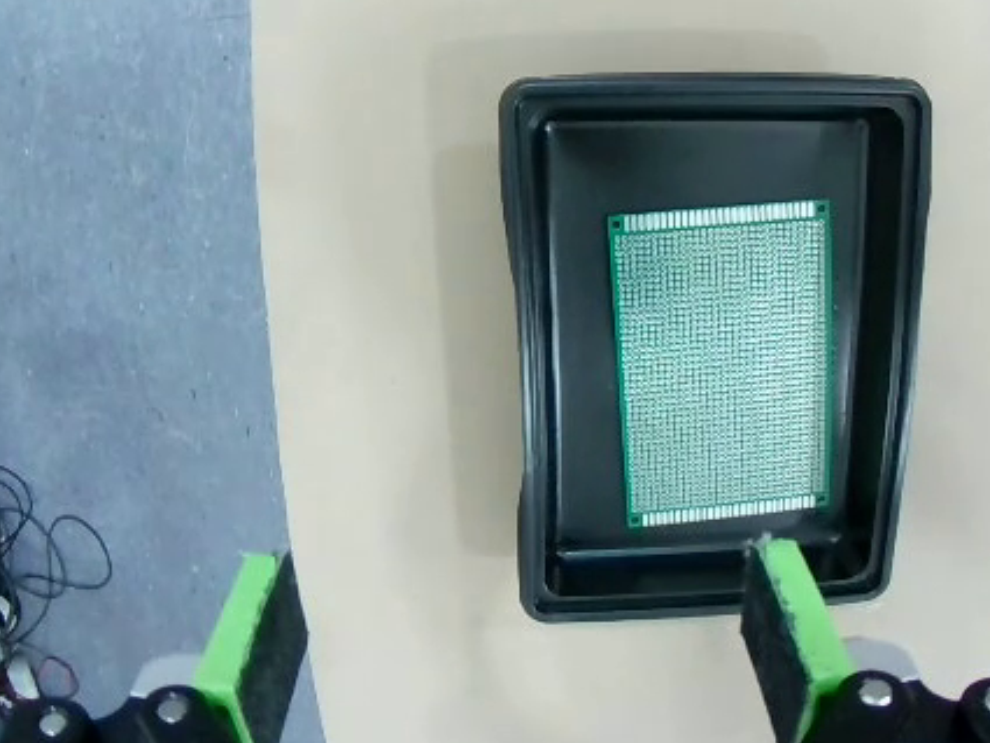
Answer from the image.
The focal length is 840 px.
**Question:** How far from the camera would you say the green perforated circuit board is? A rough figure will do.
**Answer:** 0.29 metres

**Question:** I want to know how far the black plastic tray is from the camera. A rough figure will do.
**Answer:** 0.28 metres

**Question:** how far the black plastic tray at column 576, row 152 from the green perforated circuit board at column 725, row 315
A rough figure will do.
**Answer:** 0.08 metres

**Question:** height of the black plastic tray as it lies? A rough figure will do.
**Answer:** 0.03 metres

